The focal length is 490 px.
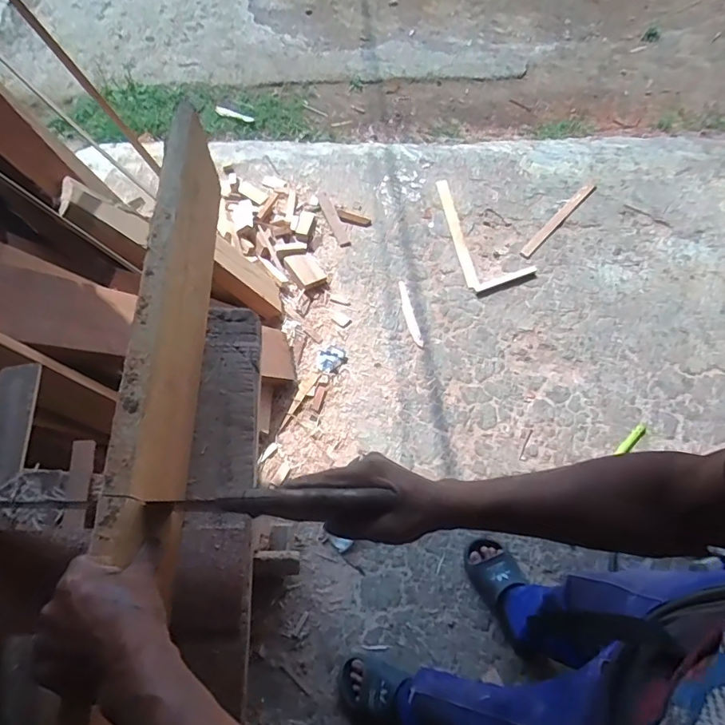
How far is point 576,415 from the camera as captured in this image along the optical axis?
1451mm

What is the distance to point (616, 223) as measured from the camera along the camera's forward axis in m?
1.768

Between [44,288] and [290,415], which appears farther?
[290,415]

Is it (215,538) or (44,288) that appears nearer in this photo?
(215,538)

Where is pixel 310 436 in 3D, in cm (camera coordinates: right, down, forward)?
(-14.3, 20.6, 136.2)

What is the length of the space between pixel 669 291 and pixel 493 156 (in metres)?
0.796

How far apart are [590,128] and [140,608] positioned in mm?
2375

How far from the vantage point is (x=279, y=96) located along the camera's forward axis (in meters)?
1.997

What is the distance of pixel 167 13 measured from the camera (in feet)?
7.284

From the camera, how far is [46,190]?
3.324 feet

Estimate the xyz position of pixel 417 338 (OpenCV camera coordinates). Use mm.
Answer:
(170, -76, 1519)

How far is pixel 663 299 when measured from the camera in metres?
1.637

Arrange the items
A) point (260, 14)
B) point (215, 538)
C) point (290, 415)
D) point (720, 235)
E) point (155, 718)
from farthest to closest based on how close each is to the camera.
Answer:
point (260, 14)
point (720, 235)
point (290, 415)
point (215, 538)
point (155, 718)

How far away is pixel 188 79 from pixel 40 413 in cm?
168.7

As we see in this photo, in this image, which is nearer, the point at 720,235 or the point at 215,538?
the point at 215,538

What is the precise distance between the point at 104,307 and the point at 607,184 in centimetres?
174.6

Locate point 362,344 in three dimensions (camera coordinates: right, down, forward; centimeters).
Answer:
(-0.1, -5.5, 150.2)

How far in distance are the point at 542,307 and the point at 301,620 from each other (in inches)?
45.87

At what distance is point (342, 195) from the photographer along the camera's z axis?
1.716 meters

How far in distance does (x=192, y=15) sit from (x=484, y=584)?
2572 millimetres

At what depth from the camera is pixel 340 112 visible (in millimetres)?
2017

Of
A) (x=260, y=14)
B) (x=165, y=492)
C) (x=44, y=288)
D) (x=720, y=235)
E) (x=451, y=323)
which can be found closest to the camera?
(x=165, y=492)

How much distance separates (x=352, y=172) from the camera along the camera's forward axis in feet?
5.771
